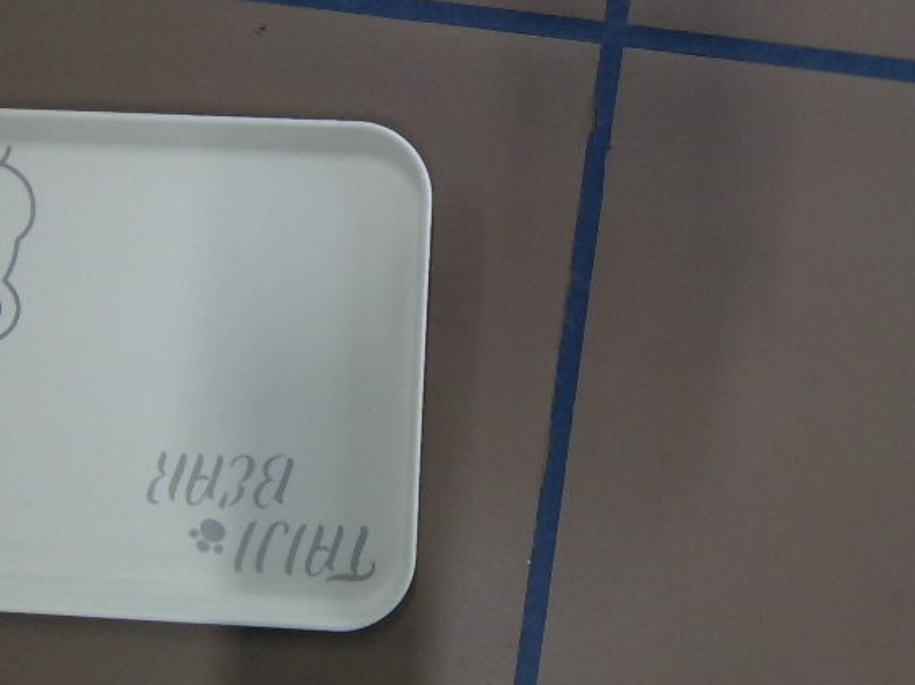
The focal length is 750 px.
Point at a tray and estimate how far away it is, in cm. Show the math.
Pixel: (209, 278)
Edge pixels: (195, 621), (213, 116)
Size in pixels = √((213 - 195)² + (621 - 116)²) = 505 px
Actual size ≈ 22.8 cm
Depth = focal length × actual size / size in pixels = 750 × 22.8 / 505 = 33.9 cm
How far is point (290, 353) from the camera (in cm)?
33.9
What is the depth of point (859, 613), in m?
0.337
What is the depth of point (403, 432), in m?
0.338
